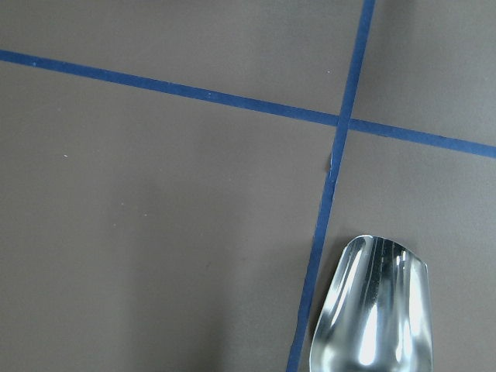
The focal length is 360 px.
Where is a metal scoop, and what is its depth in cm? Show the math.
Location: (374, 321)
Endpoints: (324, 303), (429, 303)
Size in pixels = 429 − 324 = 105 px
Real size ≈ 9.0 cm
Distance = focal length × real size ÷ size in pixels = 360 × 9.0 ÷ 105 = 30.9 cm
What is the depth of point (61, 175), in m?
0.329
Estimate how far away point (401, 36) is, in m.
0.319
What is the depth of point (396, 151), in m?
0.320
